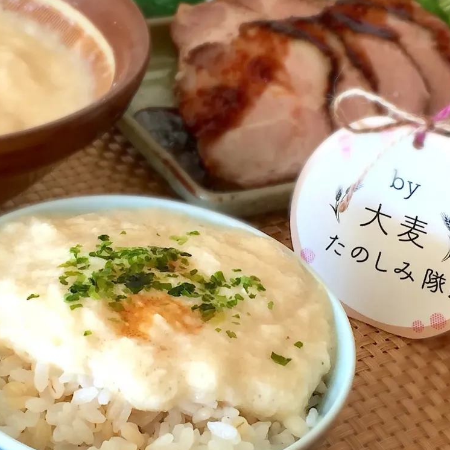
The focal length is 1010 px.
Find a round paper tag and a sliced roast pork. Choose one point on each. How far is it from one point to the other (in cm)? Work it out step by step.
Round paper tag: pixel (401, 227), depth ~ 28.2 cm
Sliced roast pork: pixel (256, 104), depth ~ 32.4 cm
Gap in the image plane ~ 5.6 cm
Depth gap = 32.4 - 28.2 = 4.2 cm
Distance = sqrt(gap in the image plane**2 + depth gap**2) = sqrt(5.6**2 + 4.2**2) = 7.0 cm
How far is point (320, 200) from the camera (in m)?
0.289
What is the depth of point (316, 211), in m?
0.290
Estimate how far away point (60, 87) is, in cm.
29.3
